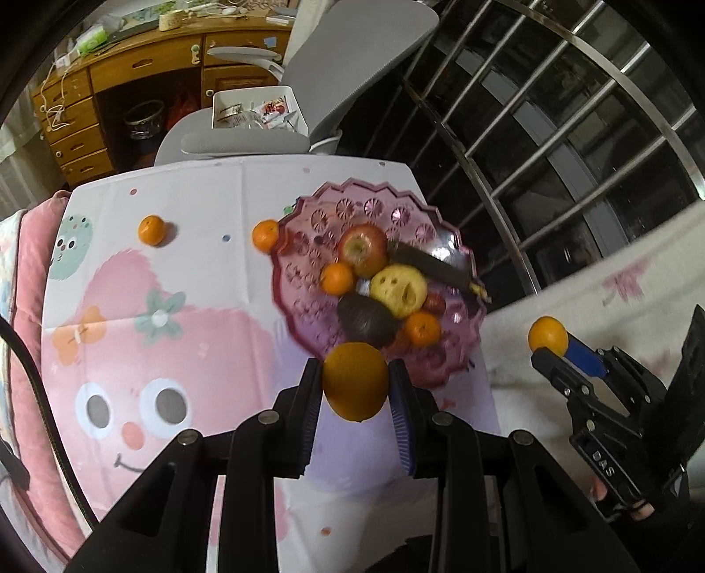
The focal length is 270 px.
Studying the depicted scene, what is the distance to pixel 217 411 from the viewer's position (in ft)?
0.841

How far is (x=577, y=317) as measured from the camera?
8.97 inches

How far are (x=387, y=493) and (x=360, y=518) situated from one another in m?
0.048

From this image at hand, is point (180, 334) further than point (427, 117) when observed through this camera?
No

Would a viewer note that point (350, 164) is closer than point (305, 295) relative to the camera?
No

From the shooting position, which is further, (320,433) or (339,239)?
(339,239)

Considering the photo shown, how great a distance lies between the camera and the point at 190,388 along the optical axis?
25.4 cm

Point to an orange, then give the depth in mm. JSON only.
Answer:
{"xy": [356, 381], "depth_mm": 109}

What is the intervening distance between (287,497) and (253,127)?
787mm

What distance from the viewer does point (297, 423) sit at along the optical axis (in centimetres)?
7.5

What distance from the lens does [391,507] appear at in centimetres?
27.0

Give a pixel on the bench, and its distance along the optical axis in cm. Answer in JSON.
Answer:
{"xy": [198, 199], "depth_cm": 33.3}

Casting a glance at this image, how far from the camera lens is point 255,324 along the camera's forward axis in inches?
12.01

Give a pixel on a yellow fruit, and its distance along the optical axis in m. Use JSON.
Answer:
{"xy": [398, 284], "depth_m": 0.310}

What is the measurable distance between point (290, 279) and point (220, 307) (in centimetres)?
9.8

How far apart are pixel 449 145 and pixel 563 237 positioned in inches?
12.75

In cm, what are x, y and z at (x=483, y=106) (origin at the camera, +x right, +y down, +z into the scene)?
(27.9, -40.5, 41.1)

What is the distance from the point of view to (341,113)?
1.514ft

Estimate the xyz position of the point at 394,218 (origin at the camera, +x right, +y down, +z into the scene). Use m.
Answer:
(0.064, -0.116, 0.377)

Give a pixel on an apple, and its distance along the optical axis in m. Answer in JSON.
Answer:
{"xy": [363, 249], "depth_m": 0.318}

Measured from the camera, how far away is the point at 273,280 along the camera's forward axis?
10.00 inches
